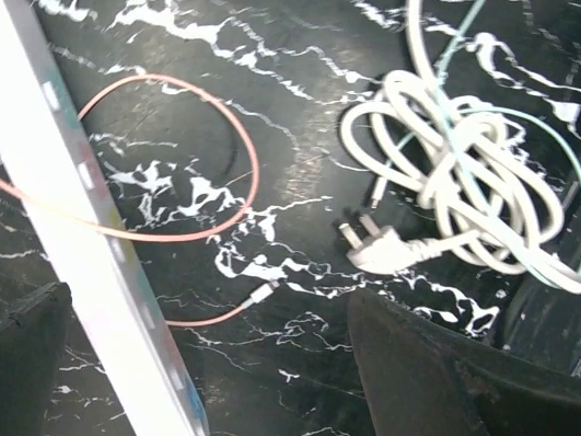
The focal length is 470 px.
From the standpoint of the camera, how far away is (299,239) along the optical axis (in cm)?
33.5

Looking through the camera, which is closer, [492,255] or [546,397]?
[546,397]

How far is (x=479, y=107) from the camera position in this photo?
34.8 centimetres

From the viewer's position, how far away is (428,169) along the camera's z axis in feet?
1.140

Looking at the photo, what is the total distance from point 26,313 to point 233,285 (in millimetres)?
226

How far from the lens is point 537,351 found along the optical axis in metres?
0.399

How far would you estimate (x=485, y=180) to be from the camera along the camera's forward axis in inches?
12.96

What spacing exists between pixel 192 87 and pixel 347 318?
19.6cm

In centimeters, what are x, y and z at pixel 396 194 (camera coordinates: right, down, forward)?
(7.2, -1.6, 34.5)

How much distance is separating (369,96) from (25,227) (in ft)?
0.800

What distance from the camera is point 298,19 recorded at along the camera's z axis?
0.308 meters

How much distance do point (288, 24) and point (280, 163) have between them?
0.087 meters

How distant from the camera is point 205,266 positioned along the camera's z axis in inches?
12.72

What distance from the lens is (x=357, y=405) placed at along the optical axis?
37.0 centimetres

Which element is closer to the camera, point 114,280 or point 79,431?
point 114,280

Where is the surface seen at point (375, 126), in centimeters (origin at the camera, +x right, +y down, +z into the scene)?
(5.4, -6.0, 32.6)

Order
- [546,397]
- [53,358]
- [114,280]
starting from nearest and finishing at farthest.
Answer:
[546,397] < [53,358] < [114,280]

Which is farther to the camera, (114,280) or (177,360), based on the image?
(177,360)

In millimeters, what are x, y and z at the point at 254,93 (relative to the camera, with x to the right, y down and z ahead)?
(-24, -80, 310)

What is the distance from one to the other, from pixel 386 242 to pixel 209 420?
18.4cm

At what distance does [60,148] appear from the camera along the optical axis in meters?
0.209

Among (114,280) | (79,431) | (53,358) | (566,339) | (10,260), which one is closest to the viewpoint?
(53,358)

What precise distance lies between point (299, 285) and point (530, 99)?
0.203 meters
